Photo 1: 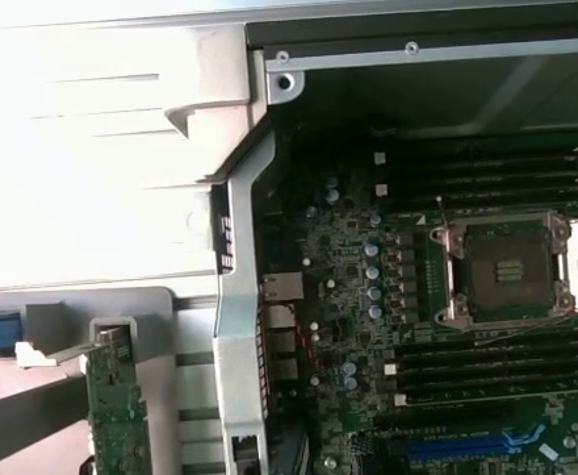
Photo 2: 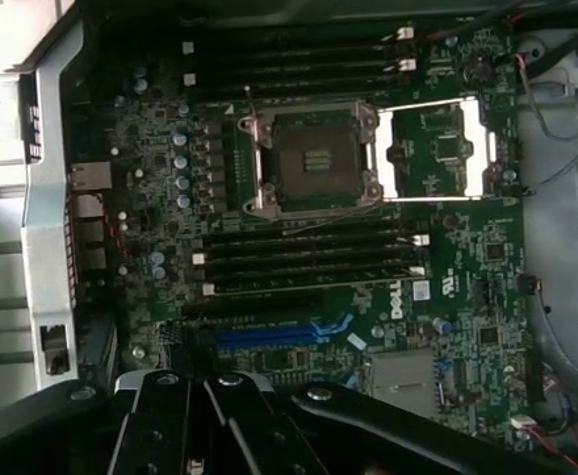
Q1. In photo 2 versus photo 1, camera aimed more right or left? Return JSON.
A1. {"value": "right"}

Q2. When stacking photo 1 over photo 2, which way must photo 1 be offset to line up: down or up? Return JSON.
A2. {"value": "up"}

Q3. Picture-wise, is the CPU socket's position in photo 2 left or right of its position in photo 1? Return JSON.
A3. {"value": "left"}

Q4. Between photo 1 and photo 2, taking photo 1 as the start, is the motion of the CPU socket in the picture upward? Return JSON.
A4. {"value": "yes"}

